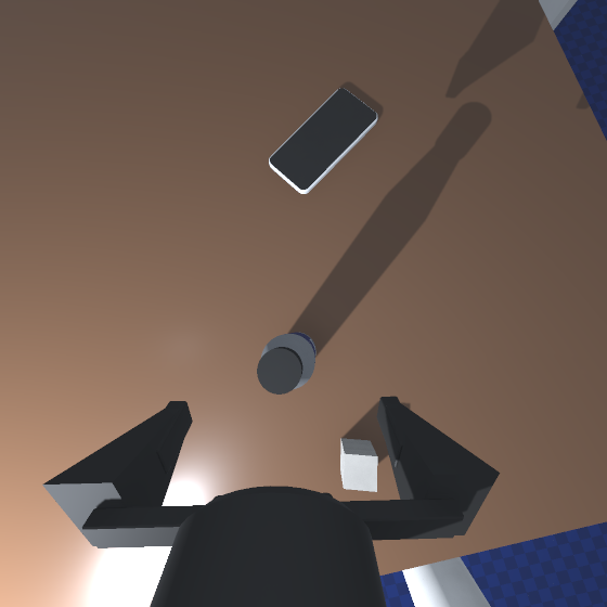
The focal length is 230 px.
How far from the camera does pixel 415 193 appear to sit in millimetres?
307

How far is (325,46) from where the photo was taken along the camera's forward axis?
34.0 centimetres

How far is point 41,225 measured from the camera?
33.6 centimetres

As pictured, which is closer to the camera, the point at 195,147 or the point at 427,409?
the point at 427,409

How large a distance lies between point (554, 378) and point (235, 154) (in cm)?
50.4

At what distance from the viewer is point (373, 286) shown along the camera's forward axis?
29.7 cm

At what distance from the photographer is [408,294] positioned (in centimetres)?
29.3

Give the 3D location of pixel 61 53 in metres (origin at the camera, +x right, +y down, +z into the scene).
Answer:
(-0.391, -0.403, 0.368)

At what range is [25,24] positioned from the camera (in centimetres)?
37.9

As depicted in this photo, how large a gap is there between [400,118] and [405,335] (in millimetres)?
302

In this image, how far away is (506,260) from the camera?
0.953 ft

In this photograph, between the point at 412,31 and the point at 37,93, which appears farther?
the point at 37,93

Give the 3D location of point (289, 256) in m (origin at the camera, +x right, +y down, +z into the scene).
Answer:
(-0.018, -0.064, 0.308)

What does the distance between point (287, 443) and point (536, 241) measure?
1.328 ft

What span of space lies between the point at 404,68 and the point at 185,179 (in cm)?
35.3

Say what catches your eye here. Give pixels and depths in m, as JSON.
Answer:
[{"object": "cube", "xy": [358, 465], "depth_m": 0.243}, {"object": "bottle", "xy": [285, 363], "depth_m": 0.152}, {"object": "phone", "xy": [323, 140], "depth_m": 0.315}]

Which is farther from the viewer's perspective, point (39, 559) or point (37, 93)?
point (37, 93)

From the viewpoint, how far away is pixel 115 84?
0.356 m
